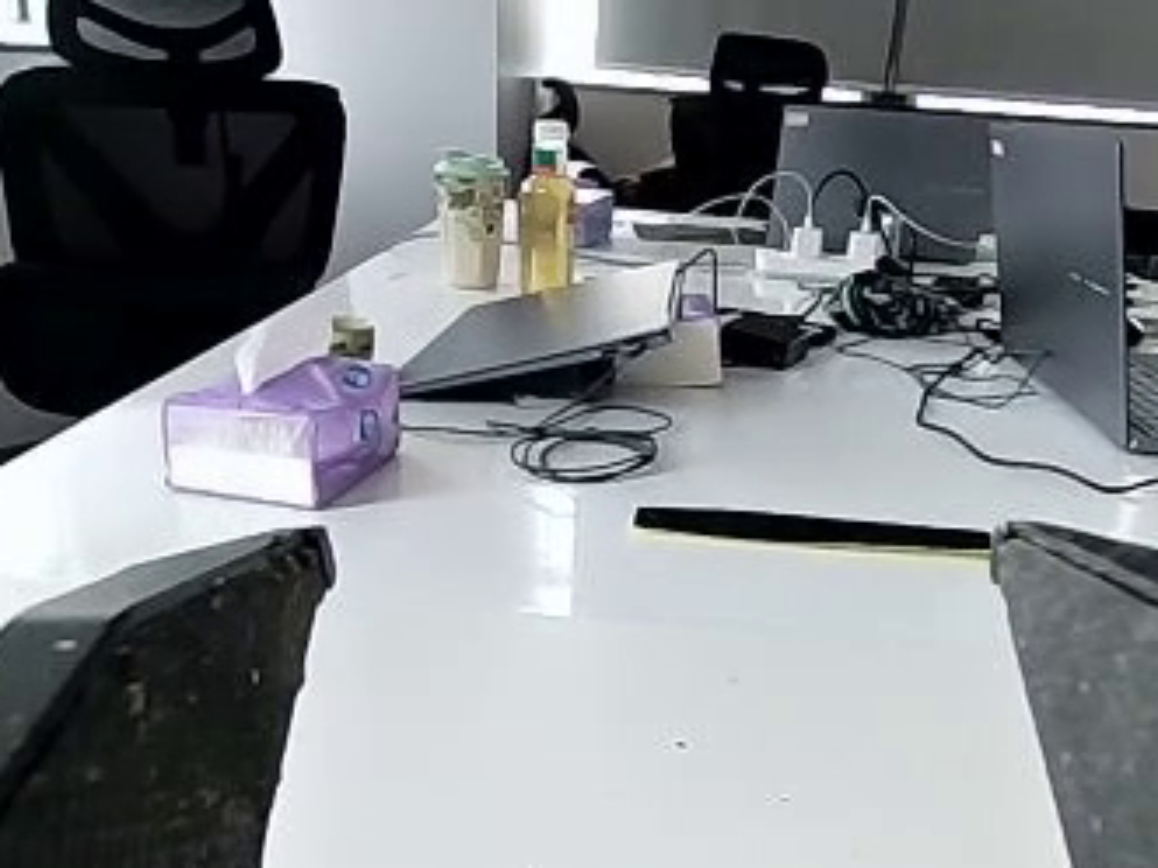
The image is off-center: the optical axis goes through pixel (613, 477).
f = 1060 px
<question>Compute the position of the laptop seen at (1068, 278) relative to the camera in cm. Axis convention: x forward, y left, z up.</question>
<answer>(88.1, -35.8, 17.3)</answer>
